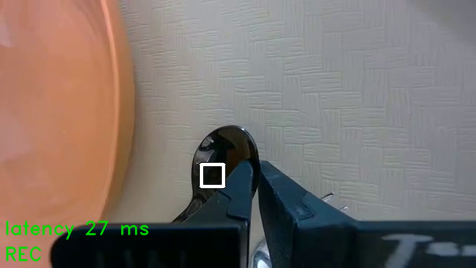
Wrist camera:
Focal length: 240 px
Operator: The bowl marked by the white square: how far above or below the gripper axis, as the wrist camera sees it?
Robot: The vertical component of the bowl marked by the white square's offset from the gripper axis, in the wrist image, is 0.4 centimetres down.
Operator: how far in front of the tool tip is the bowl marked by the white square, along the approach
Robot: The forward offset of the bowl marked by the white square from the gripper's fingertips along the tool axis is 0.7 centimetres.
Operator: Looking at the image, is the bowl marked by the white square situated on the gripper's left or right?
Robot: For alignment with the bowl marked by the white square, the direction of travel is left.
